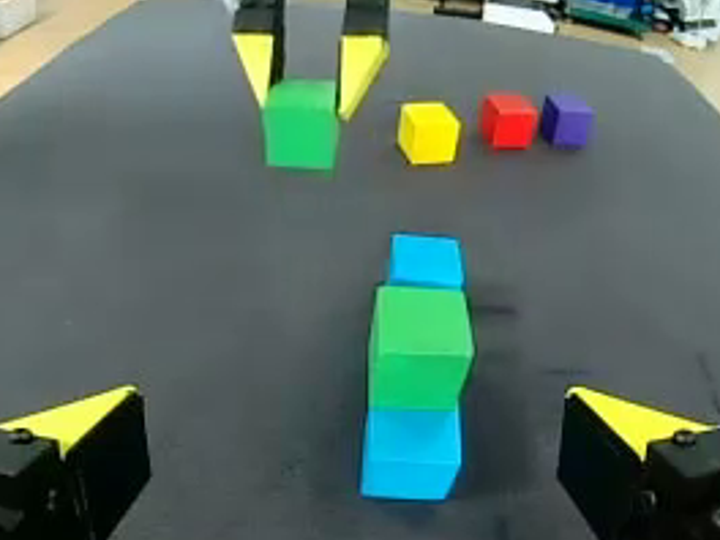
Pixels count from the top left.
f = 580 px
the green cube located at (421, 331) - width: 31 millimeters
range to the purple cube located at (565, 121): 415 millimeters
the blue cube located at (407, 445) range from camera: 173 millimeters
the green cube located at (421, 331) depth (from camera): 175 millimeters
